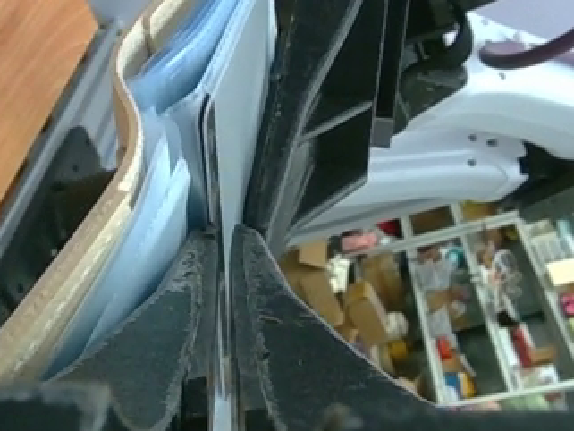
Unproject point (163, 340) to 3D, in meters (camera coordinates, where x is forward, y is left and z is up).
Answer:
(0.090, 0.014, -0.014)

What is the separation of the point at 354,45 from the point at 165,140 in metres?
0.113

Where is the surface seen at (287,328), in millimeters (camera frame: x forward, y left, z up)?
(96, 0, -14)

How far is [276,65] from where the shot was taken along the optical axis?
18.8cm

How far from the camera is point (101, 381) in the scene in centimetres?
7.8

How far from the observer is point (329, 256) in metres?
5.031

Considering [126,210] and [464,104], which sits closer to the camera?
[126,210]

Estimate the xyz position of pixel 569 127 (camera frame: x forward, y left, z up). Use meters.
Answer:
(0.477, -0.170, 0.054)

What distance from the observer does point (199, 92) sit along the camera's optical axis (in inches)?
5.19

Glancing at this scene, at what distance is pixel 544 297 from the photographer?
4.855m

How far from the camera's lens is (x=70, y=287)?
10.2cm

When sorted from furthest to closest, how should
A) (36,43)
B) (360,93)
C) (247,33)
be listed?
(36,43) → (360,93) → (247,33)

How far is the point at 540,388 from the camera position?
4445 mm

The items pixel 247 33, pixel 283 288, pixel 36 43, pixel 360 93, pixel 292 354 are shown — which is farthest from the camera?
pixel 36 43

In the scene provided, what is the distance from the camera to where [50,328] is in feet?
0.324

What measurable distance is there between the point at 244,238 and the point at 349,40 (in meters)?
0.104

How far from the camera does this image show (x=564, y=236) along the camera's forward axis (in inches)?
200.03

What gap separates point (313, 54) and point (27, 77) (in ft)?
1.366

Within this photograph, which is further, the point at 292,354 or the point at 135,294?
the point at 135,294

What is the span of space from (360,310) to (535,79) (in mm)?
4250

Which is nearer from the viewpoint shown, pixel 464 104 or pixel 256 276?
pixel 256 276

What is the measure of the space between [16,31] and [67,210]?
5.75 inches
